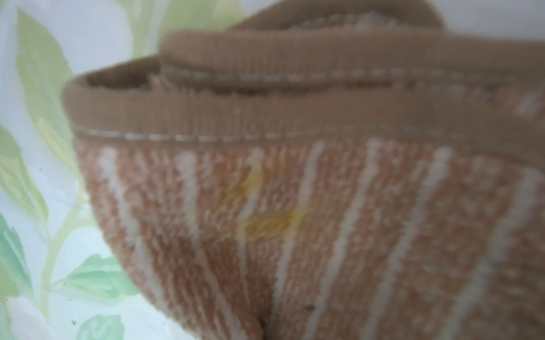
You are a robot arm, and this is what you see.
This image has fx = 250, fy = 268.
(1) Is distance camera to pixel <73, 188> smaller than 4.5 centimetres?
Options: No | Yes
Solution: No
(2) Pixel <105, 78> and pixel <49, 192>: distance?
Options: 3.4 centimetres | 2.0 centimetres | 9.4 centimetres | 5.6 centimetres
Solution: 5.6 centimetres
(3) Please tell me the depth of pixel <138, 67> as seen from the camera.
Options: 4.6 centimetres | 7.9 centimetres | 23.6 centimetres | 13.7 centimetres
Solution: 7.9 centimetres
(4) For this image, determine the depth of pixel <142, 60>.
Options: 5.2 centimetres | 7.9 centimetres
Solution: 7.9 centimetres
